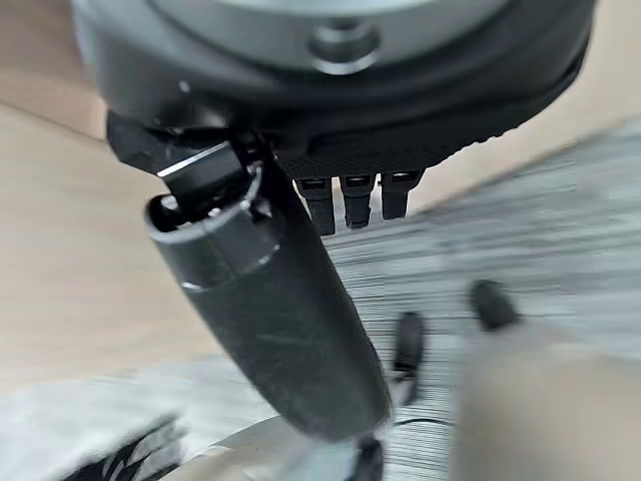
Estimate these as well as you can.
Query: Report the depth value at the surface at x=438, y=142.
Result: Looks like 7.0cm.
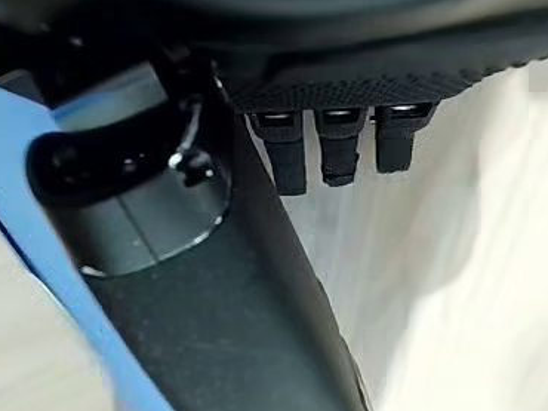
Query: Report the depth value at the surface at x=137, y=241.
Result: Looks like 5.7cm.
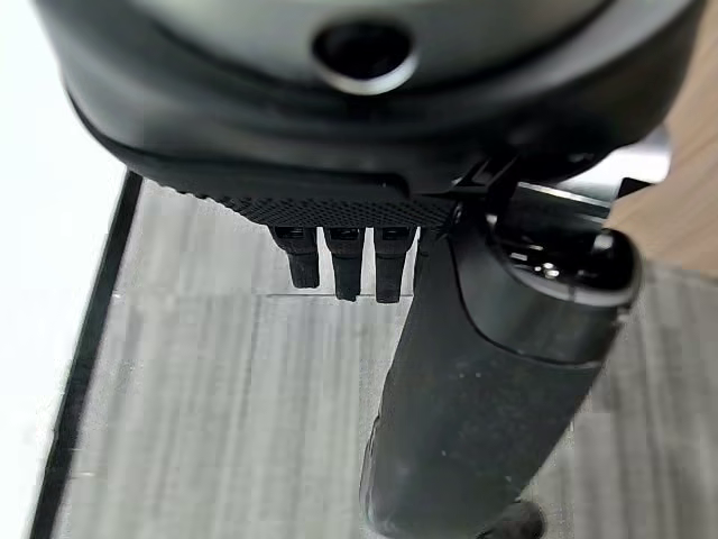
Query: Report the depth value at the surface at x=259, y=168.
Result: Looks like 6.2cm.
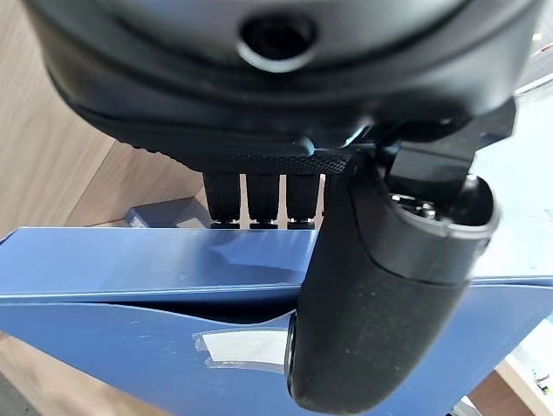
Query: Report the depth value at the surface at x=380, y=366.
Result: Looks like 7.5cm.
